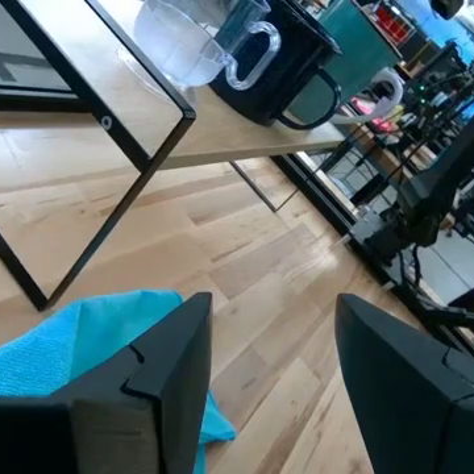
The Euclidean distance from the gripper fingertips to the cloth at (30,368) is 182 mm.
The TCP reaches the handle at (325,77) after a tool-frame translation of 63 mm to the right, 63 mm up and 310 mm forward.
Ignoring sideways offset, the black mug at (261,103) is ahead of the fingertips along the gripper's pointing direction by 297 mm.
